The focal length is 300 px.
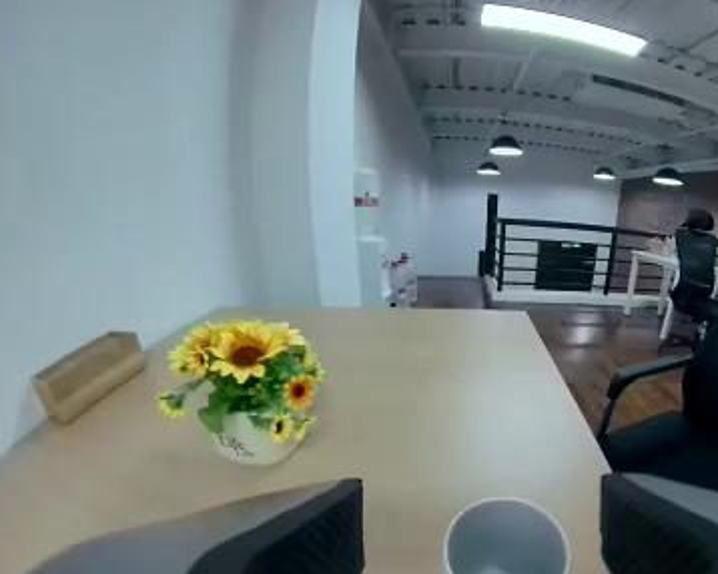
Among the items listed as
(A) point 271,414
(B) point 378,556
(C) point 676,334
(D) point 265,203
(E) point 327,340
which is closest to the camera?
(B) point 378,556

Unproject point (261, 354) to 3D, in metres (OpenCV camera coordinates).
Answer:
(-0.105, 0.069, 0.332)

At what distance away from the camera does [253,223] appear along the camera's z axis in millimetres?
1216

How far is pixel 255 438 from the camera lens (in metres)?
0.33

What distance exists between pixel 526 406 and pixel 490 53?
3.50 metres

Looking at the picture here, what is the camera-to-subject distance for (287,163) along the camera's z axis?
1142mm

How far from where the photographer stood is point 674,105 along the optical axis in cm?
207.7

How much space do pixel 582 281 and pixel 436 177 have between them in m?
3.03

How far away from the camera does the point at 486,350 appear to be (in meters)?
0.55

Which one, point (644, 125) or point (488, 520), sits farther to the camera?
point (644, 125)

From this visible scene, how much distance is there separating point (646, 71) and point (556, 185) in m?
2.60

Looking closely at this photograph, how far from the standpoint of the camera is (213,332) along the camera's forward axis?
350 millimetres

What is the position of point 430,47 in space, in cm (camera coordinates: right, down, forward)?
(54.0, -251.4, 274.9)

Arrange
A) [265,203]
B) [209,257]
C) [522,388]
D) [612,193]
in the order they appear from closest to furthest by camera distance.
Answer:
1. [522,388]
2. [209,257]
3. [265,203]
4. [612,193]

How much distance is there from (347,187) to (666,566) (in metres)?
1.53

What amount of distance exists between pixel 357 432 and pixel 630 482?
367 millimetres

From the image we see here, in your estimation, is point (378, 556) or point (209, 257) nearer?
point (378, 556)

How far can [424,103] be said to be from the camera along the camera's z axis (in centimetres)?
406.7

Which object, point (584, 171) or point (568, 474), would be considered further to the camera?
point (584, 171)

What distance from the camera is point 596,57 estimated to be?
204.0 cm

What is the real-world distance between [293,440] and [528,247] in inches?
151.24

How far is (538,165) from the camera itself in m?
4.38

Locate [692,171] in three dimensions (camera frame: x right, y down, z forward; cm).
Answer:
(490.6, -211.2, 273.8)
